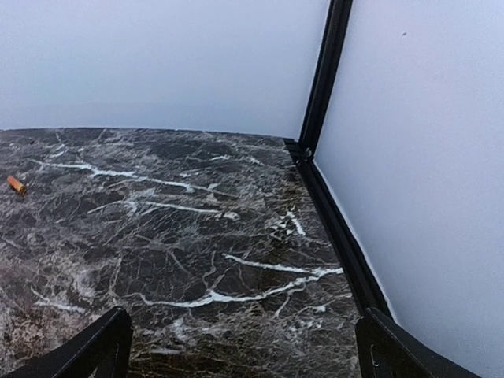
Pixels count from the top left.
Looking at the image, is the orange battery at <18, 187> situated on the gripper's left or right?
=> Left.
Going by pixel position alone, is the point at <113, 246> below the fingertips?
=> No.
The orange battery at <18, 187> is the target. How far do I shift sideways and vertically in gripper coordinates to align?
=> 28.8 centimetres left, then 2.2 centimetres down.
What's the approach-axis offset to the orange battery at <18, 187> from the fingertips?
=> Around 17.2 centimetres.
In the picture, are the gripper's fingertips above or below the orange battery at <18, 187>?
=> Below.
